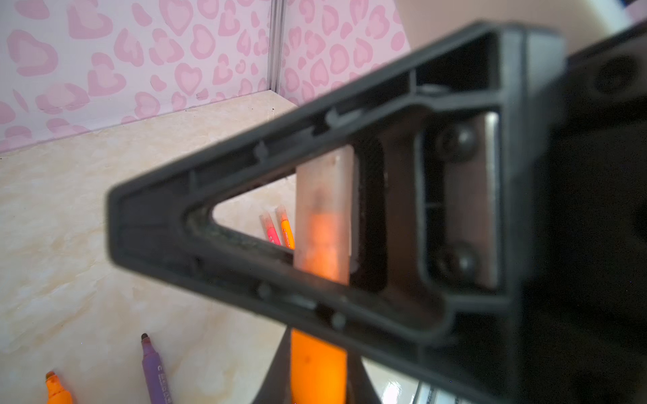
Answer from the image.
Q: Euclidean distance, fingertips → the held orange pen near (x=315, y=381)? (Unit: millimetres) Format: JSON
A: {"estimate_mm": 32}
